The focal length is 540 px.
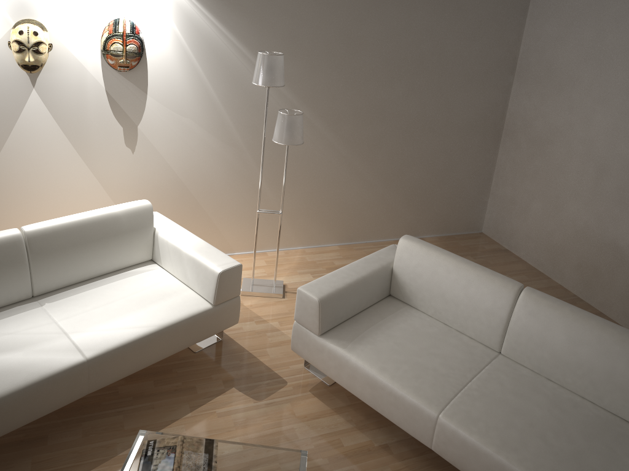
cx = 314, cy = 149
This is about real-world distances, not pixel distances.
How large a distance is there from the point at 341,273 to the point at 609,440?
141 centimetres

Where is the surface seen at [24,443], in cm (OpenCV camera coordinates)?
(-129, 131, 239)

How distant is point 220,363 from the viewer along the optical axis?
119 inches

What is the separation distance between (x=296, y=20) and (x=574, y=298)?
299 centimetres

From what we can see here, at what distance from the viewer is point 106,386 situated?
277 centimetres

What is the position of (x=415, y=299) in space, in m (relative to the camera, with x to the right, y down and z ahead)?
(0.57, 0.85, 3.04)

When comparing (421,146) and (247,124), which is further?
(421,146)

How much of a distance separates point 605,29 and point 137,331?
371 centimetres

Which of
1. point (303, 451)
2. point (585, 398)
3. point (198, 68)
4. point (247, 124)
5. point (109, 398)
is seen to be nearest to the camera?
point (303, 451)

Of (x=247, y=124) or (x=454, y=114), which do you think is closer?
(x=247, y=124)

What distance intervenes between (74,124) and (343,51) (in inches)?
77.3

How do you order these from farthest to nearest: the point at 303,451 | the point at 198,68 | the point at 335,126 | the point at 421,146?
the point at 421,146 > the point at 335,126 > the point at 198,68 > the point at 303,451

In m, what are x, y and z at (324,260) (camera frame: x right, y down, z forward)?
(0.08, 0.89, 4.31)

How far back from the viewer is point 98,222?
3.00 meters

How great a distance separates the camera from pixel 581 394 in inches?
97.3

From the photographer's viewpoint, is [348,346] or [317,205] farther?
[317,205]

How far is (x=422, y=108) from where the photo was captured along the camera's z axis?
451cm

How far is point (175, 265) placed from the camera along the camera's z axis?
122 inches

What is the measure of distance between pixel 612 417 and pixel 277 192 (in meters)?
2.60

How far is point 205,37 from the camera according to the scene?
3667mm

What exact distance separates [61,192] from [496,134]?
362 cm

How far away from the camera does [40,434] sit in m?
2.44

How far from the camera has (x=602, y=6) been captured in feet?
13.0
